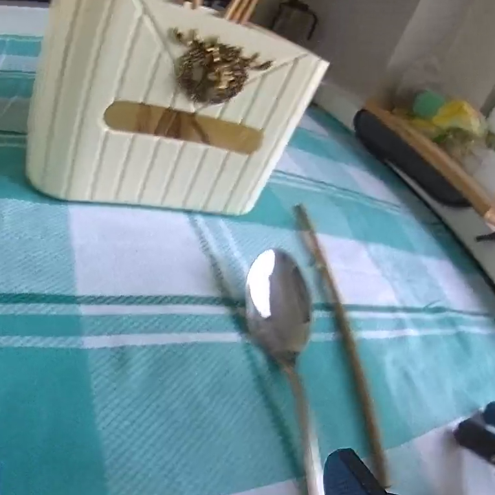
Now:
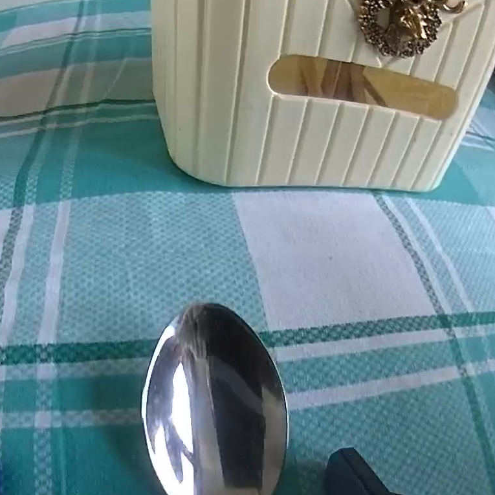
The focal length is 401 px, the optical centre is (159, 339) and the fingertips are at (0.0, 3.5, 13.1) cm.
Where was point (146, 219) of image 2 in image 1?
[1, 216]
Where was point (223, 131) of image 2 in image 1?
[65, 157]
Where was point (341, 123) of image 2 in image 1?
[158, 154]
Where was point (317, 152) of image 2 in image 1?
[137, 176]
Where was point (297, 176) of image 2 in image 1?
[121, 194]
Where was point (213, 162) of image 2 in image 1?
[55, 180]
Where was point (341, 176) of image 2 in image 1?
[159, 197]
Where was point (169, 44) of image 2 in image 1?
[40, 89]
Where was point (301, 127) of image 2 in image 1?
[125, 156]
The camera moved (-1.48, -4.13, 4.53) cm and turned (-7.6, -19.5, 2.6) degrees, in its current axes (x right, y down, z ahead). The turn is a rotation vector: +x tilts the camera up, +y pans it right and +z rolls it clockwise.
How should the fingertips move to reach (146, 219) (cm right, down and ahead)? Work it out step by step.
In image 1: (1, 216)
Lens distortion: too large to triangulate
Depth ≈ 16.0 cm
Right of the camera = (x - centre x) × depth / focal length = (146 - 159) × 16.0 / 401 = -0.5 cm
Down from the camera = (y - centre y) × depth / focal length = (219 - 339) × 16.0 / 401 = -4.8 cm
Offset = (right, down, depth) - fingertips = (-0.5, -4.8, 16.0) - (0.0, 3.5, 13.1) = (-0.5, -8.3, 2.9) cm
Between the fingers? no
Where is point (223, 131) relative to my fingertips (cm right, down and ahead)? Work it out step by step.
In image 1: (65, 157)
Lens distortion: large, but it mostly cancels out here
Corrected for the turn = (65, 157) rotated by (7.6, 19.5, -2.6) degrees = (192, 95)
Shift in y = 95 - 131 = -36 px
Pixels from centre = 95 - 339 = -244 px
Depth = (focal length × move down - pixels from centre × move ahead) / shift = (401 × (-4.13) - (-244) × 4.53) / (-36) = (-1656.13 - (-1105.32)) / (-36) = -550.81 / (-36) = 15.3 cm
Right of the camera ≈ 2.7 cm
Down from the camera ≈ -8.8 cm
Offset = (right, down, depth) - fingertips = (2.7, -8.8, 15.3) - (0.0, 3.5, 13.1) = (2.7, -12.3, 2.2) cm
Between the fingers? no
